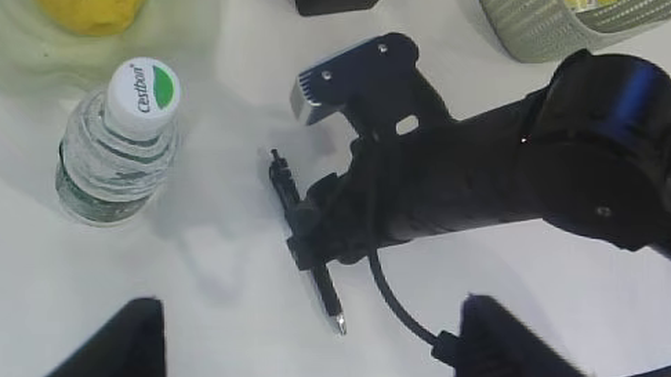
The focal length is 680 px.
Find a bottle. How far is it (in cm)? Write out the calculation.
Position in the image: (120, 141)
Edges: (67, 123), (173, 159)
Size in pixels = sqrt((173 - 67)^2 + (159 - 123)^2) = 112 px
Real size ≈ 5.8 cm
Depth = focal length * real size / size in pixels = 680 * 5.8 / 112 = 35.2 cm
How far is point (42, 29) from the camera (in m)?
0.479
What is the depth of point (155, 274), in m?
0.463
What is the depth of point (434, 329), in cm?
53.4
